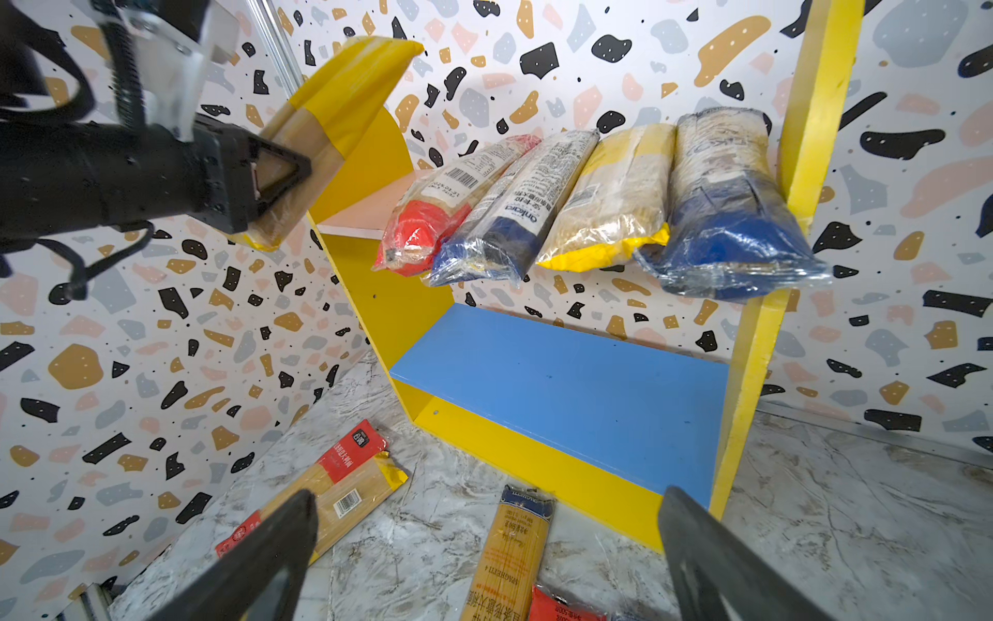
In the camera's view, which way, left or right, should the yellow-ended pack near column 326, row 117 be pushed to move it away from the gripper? left
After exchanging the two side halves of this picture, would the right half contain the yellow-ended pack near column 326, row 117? yes
